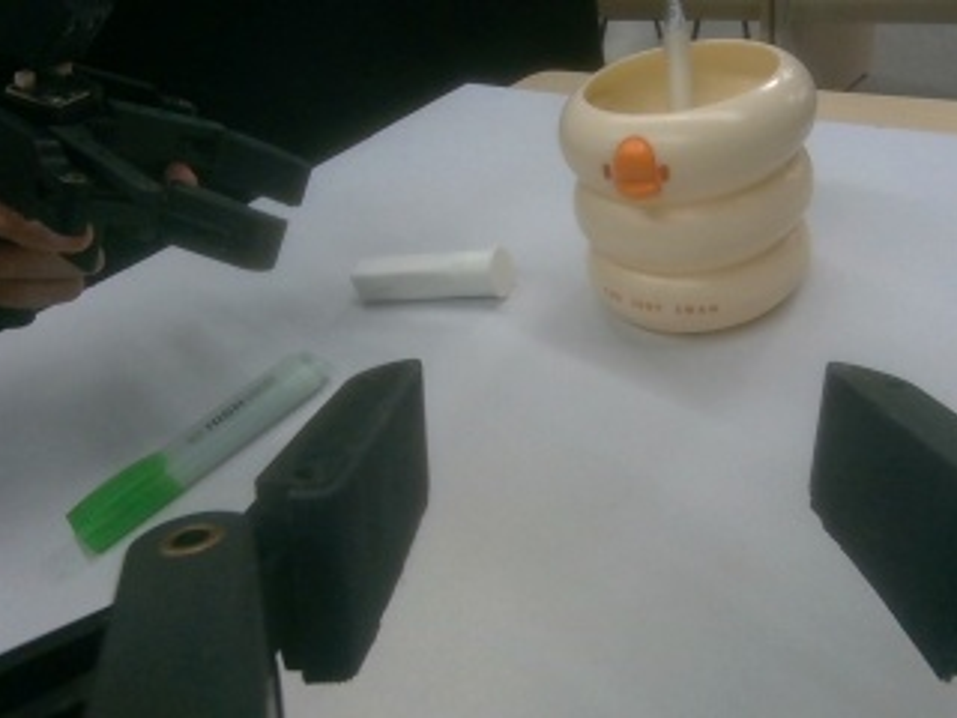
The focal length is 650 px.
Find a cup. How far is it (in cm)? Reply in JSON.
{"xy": [695, 172], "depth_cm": 23.4}
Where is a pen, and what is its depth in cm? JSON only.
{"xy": [159, 477], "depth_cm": 27.7}
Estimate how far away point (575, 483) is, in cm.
24.3
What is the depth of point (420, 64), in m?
0.71
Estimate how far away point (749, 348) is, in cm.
27.8
